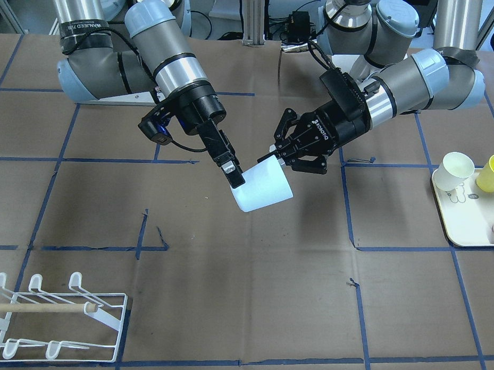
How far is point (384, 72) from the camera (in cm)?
59.5
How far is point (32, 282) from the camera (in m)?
0.64
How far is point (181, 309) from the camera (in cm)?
77.6
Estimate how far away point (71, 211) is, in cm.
87.6
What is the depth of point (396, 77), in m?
0.58
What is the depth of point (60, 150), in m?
0.96
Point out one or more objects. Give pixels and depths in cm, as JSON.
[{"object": "white wire cup rack", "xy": [19, 350], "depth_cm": 71.5}]
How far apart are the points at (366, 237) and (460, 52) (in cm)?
43.4
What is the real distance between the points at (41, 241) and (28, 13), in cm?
239.3
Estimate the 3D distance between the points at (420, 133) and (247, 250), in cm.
59.4
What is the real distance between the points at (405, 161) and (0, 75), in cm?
118.9
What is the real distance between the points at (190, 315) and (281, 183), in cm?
38.7
